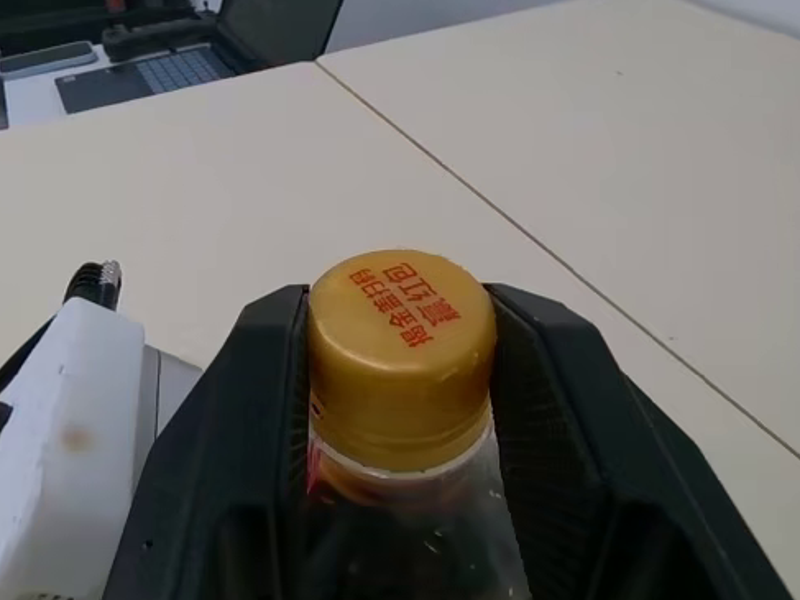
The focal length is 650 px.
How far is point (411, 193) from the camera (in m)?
0.406
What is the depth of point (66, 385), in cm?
9.8
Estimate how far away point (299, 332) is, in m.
0.081
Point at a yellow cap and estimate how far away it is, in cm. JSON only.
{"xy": [400, 321], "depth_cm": 8.7}
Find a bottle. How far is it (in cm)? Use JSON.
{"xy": [411, 556], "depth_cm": 9.5}
